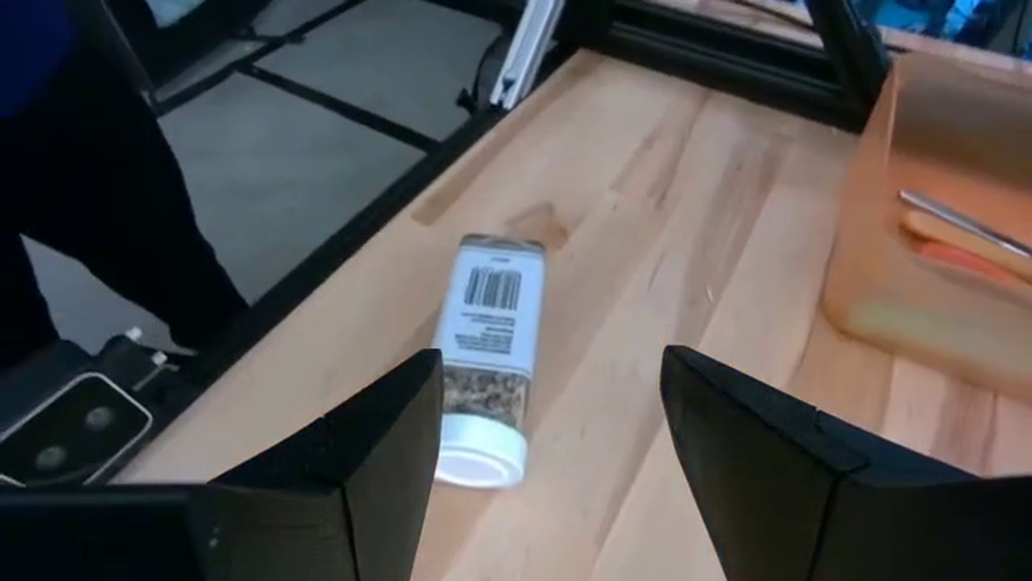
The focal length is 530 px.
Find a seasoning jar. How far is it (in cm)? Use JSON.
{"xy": [486, 339], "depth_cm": 21.2}
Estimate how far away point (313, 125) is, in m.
1.730
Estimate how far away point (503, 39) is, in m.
0.451
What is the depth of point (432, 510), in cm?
21.2
